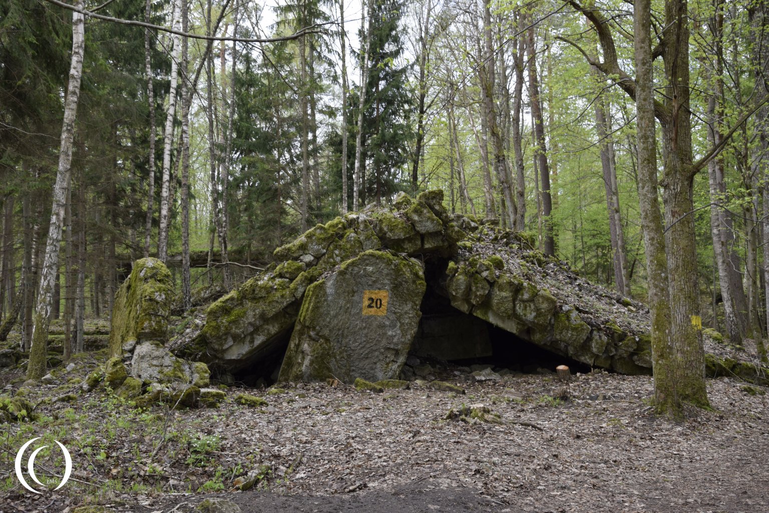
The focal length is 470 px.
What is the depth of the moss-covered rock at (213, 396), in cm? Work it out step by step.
Edges: (198, 398), (224, 398)
Physical size ≈ 35.9 cm
Apparent size = 224 - 198 = 26 px
Depth = focal length × physical size / apparent size = 470 × 35.9 / 26 = 649.0 cm
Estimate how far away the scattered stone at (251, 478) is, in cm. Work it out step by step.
Edges: (234, 487), (270, 466)
Physical size ≈ 37.2 cm
Apparent size = √((270 - 234)² + (487 - 466)²) = 42 px
Depth = focal length × physical size / apparent size = 470 × 37.2 / 42 = 416.3 cm
